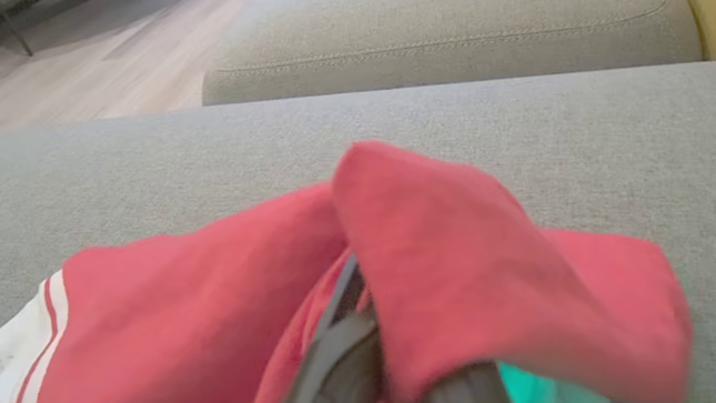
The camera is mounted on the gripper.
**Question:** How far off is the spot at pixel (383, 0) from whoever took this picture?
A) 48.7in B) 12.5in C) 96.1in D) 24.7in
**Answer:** D

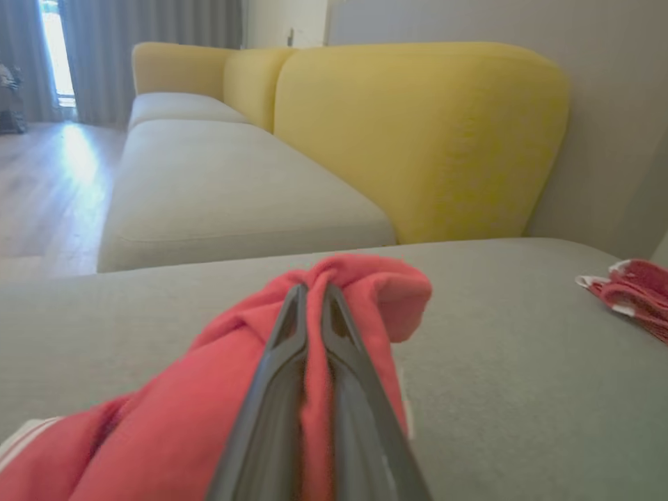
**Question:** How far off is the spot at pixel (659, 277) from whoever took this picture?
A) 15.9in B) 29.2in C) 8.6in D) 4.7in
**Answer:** A

